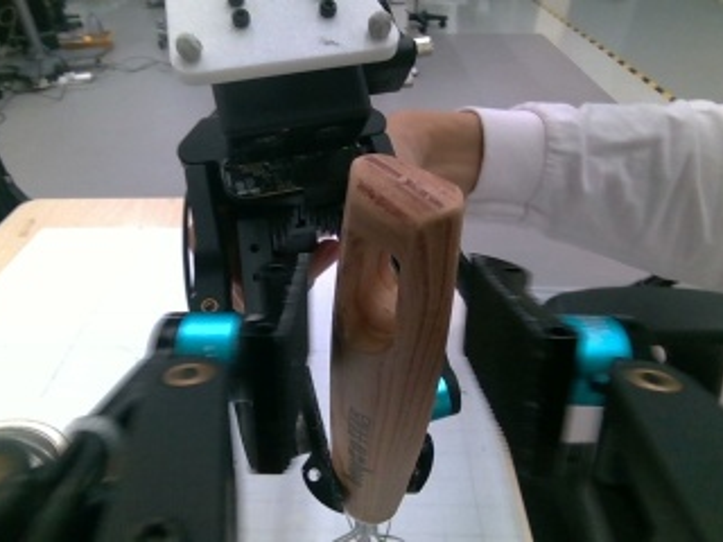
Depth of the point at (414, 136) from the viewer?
0.268 m.
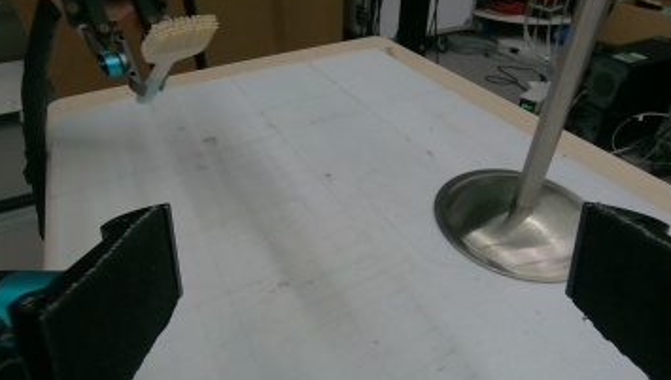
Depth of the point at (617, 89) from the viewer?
1.421 m.
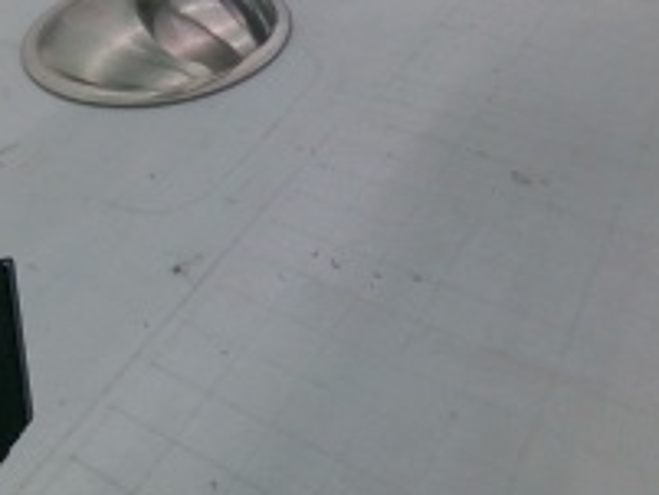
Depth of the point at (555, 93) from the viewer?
0.347 m.
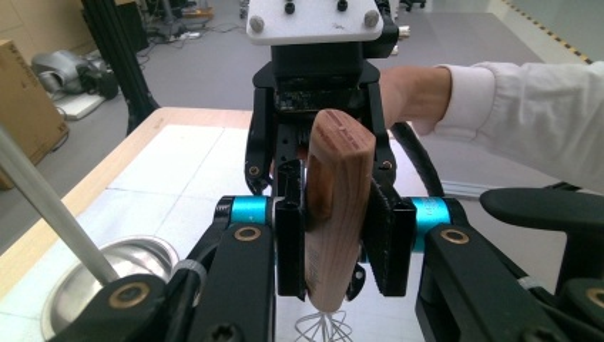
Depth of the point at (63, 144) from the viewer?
1.702 m.
